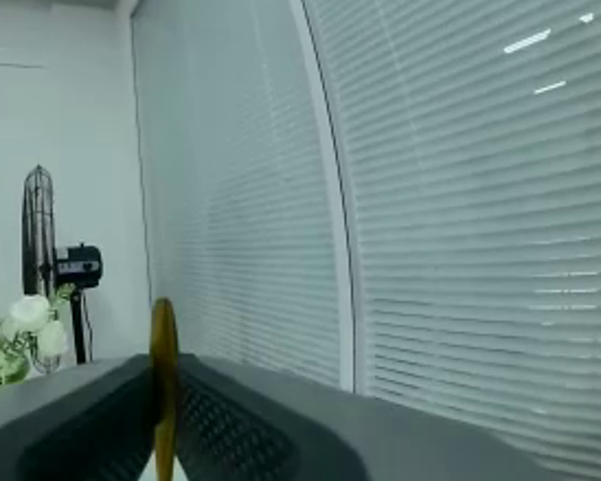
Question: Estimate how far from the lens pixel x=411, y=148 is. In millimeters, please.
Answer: ~608 mm

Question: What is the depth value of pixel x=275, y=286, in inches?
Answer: ~34.9 in

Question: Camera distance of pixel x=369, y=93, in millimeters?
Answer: ~642 mm

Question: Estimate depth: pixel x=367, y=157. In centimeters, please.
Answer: ~66.9 cm

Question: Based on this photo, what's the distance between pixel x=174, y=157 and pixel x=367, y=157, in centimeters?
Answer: ~83.8 cm

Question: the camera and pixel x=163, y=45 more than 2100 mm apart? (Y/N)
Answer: N

